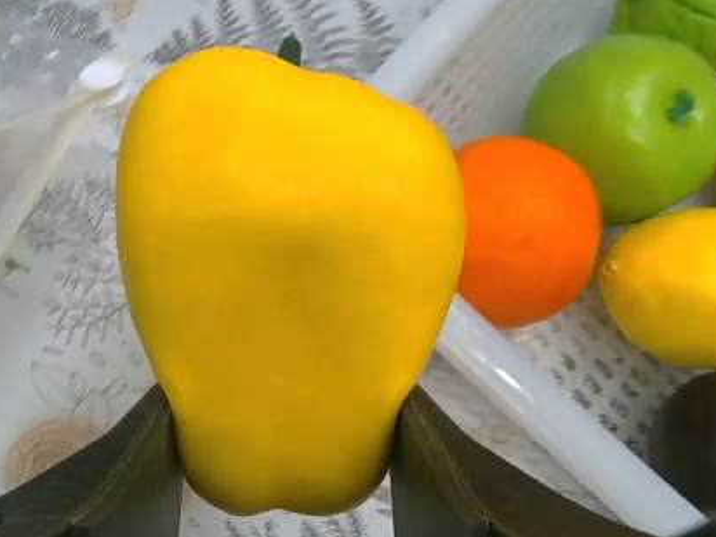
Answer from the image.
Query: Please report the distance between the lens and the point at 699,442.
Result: about 26.4 cm
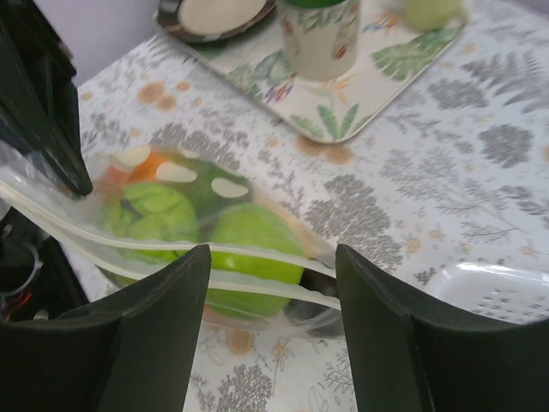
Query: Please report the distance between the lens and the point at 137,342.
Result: about 7.3 cm
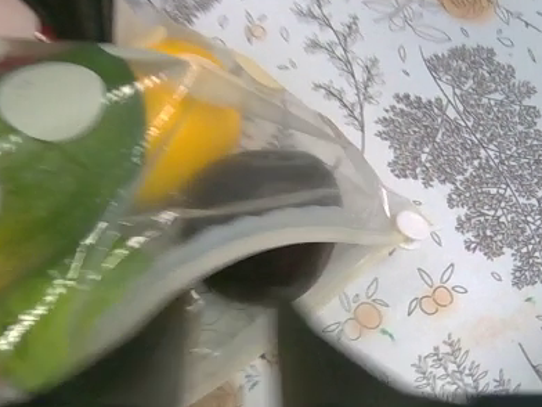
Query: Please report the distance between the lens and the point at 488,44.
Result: about 30.0 cm
